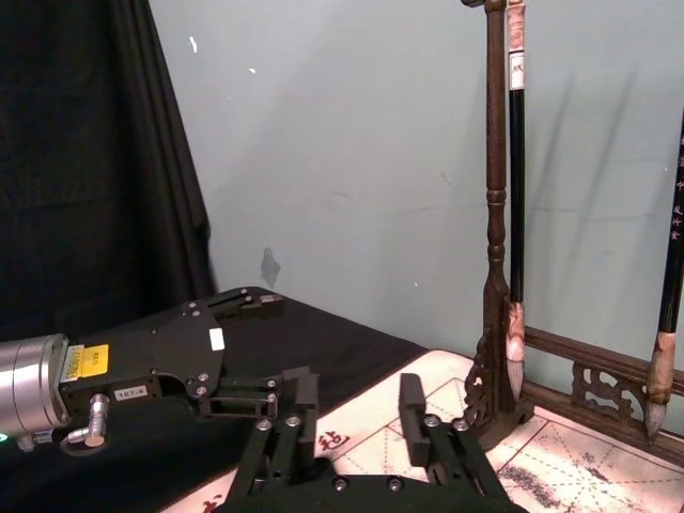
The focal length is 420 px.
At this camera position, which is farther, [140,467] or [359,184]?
[359,184]

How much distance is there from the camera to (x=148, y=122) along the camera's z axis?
822mm

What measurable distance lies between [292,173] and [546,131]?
0.384 m

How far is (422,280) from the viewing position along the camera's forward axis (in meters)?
0.502

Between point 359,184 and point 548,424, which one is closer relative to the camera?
point 548,424

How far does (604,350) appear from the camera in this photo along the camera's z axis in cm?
26.5

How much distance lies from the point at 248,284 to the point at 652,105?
707mm

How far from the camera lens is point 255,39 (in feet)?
2.056

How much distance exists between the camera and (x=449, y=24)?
402 millimetres

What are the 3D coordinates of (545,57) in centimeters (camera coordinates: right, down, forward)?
(16.9, -16.3, 34.1)

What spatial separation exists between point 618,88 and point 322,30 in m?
0.350

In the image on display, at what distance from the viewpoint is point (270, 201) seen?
2.333ft

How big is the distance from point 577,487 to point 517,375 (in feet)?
0.287

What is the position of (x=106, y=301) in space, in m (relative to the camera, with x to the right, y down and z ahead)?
(-0.462, 0.090, 0.828)

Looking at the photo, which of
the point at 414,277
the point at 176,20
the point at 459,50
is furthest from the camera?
the point at 176,20

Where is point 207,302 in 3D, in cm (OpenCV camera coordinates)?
(-10.1, 3.6, 32.4)

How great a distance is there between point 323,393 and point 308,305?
26.1cm

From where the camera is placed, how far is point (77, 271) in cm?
78.5

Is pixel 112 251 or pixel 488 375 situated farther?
pixel 112 251

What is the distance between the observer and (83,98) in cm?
77.7

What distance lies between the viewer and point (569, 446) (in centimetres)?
32.9

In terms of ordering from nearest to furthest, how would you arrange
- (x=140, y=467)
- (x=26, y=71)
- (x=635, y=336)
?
(x=635, y=336) < (x=140, y=467) < (x=26, y=71)

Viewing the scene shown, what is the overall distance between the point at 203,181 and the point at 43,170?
279 millimetres
